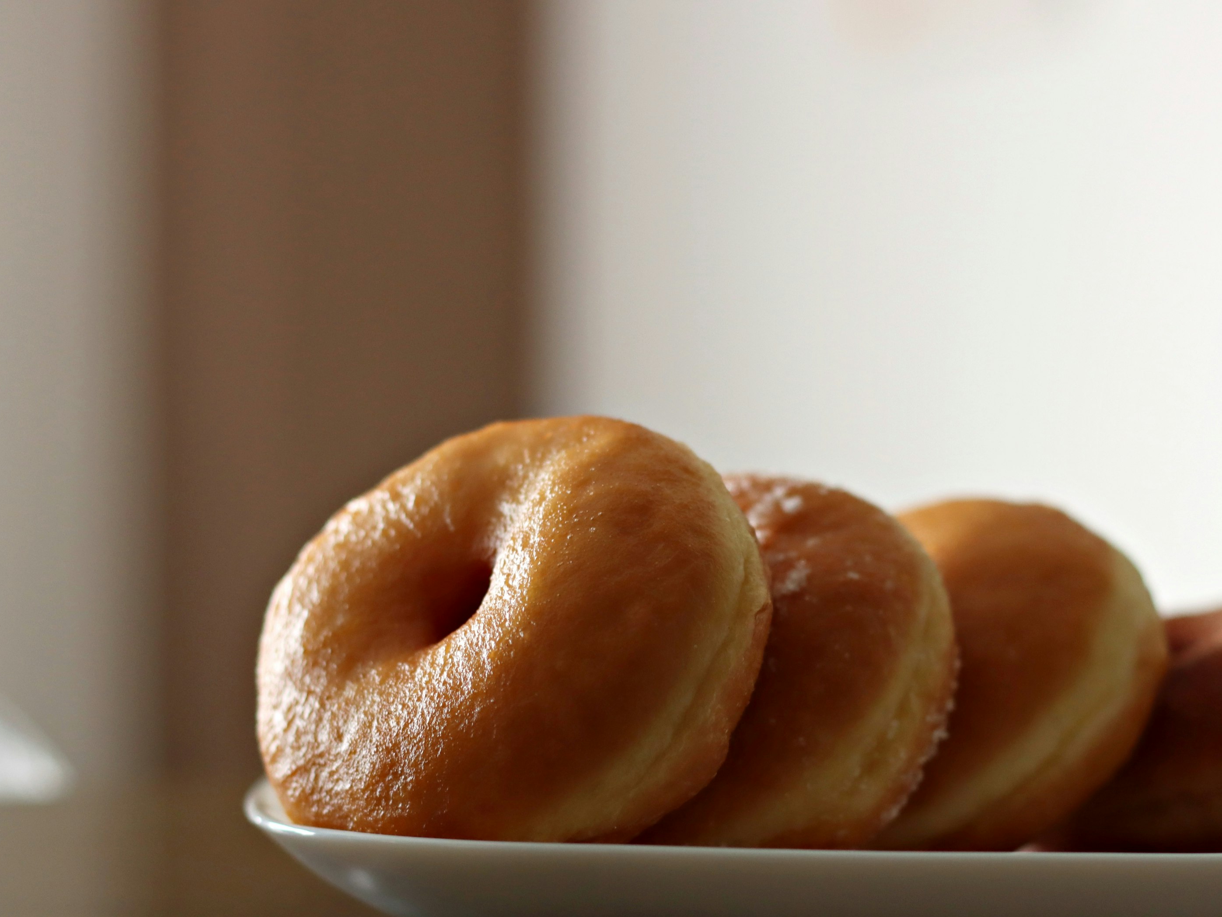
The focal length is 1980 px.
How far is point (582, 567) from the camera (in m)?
0.352
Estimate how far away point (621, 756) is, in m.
0.344
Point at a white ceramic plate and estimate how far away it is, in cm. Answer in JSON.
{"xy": [909, 894], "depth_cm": 33.0}
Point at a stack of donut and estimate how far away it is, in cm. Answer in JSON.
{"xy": [803, 669], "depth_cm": 37.2}
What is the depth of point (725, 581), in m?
0.357
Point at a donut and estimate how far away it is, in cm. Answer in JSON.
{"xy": [512, 638], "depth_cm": 34.9}
